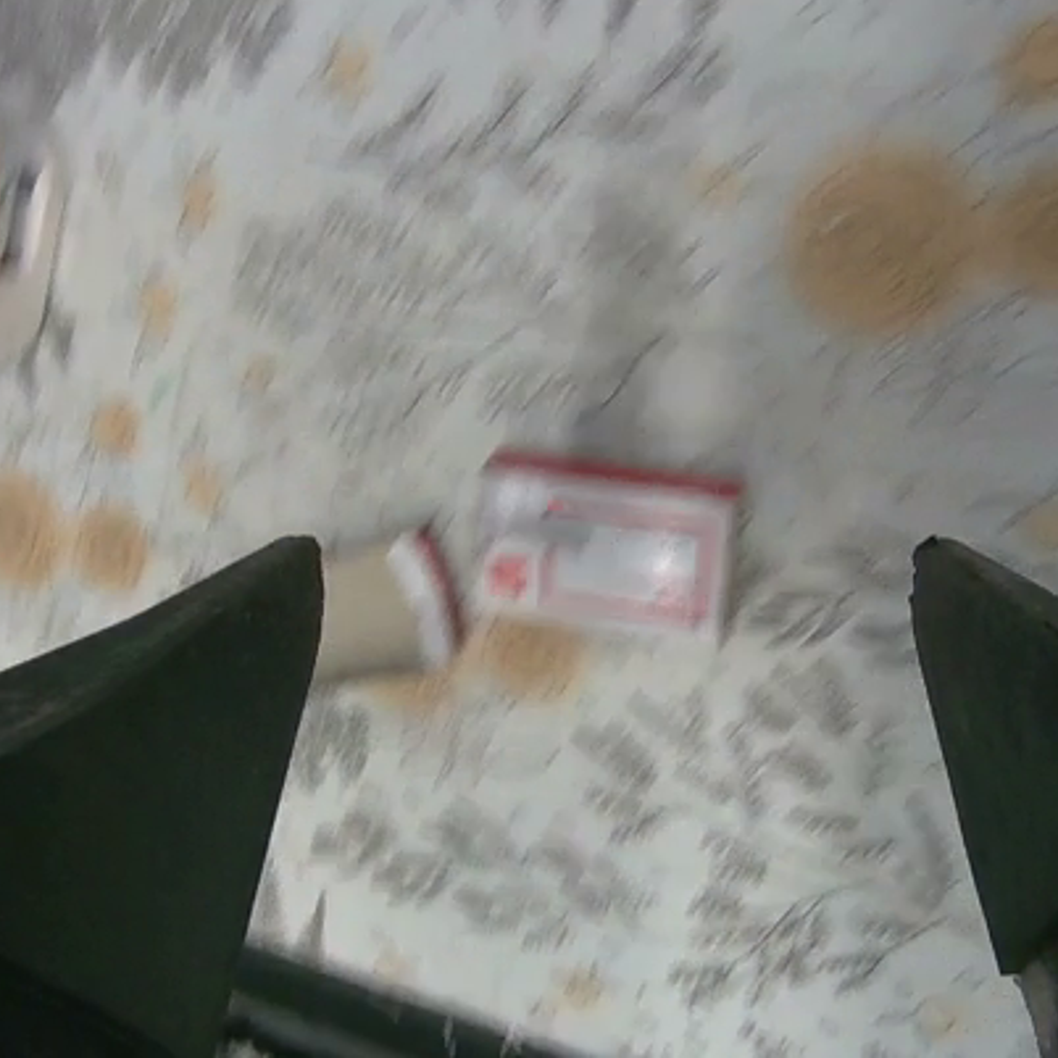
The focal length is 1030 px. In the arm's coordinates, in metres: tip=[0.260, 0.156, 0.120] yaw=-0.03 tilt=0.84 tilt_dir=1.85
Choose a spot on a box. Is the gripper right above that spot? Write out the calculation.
Box: pixel (606, 546)
Spot straight below the gripper: (769, 474)
Gap right in the picture ~ -0.037 m
Gap up in the picture ~ -0.018 m
Picture right, in the arm's axes = (cos(yaw), sin(yaw)) = (cos(-0.03), sin(-0.03)) = (1.000, -0.030)
Picture up, in the arm's axes = (-sin(yaw), cos(yaw)) = (0.030, 1.000)
Move = gap right * picture right + gap up * picture up = -0.037 * (1.000, -0.030) + (-0.018) * (0.030, 1.000) = (-0.038, -0.017) m
Target = tip + move = (0.260, 0.156) + (-0.038, -0.017) = (0.222, 0.139) m
Distance to move = sqrt((-0.038)**2 + (-0.017)**2) = 0.042 m
Lined up (within 0.02 m)? 0.042 >= 0.02, so no
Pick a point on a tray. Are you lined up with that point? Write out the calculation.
Tray: pixel (388, 606)
Spot straight below the gripper: (769, 474)
Gap right in the picture ~ -0.108 m
Gap up in the picture ~ -0.042 m
Picture right, in the arm's axes = (cos(yaw), sin(yaw)) = (cos(-0.03), sin(-0.03)) = (1.000, -0.030)
Picture up, in the arm's axes = (-sin(yaw), cos(yaw)) = (0.030, 1.000)
Move = gap right * picture right + gap up * picture up = -0.108 * (1.000, -0.030) + (-0.042) * (0.030, 1.000) = (-0.109, -0.039) m
Target = tip + move = (0.260, 0.156) + (-0.109, -0.039) = (0.151, 0.117) m
Distance to move = sqrt((-0.109)**2 + (-0.039)**2) = 0.116 m
Lined up (within 0.02 m)? 0.116 >= 0.02, so no
